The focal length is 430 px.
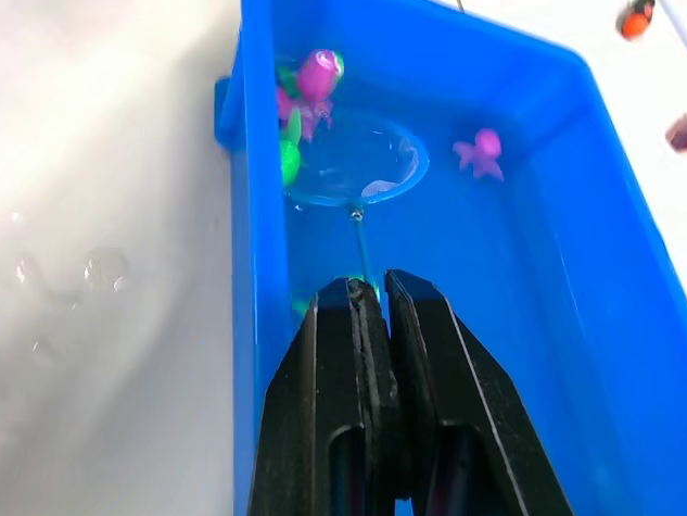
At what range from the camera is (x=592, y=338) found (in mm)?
229

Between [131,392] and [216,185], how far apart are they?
0.321ft

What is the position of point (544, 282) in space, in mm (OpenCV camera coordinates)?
(118, 15, 249)

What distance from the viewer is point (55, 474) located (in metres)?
0.143

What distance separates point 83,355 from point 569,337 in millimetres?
237

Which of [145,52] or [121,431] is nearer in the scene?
[121,431]

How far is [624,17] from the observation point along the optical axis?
0.469m

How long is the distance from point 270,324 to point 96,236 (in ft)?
0.351

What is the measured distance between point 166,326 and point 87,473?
56 millimetres

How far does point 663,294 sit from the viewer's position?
7.95 inches

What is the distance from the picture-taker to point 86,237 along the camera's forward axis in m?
0.175

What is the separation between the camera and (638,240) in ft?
0.699

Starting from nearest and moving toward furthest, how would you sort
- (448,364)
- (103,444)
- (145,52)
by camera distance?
(448,364) → (103,444) → (145,52)

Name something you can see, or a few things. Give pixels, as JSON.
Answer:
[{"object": "net", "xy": [357, 159]}]

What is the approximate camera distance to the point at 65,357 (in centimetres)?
15.7

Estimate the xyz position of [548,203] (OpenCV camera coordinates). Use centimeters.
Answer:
(12.3, -3.2, 25.4)

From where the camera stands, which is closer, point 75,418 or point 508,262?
point 75,418

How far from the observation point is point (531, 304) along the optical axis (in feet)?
0.803
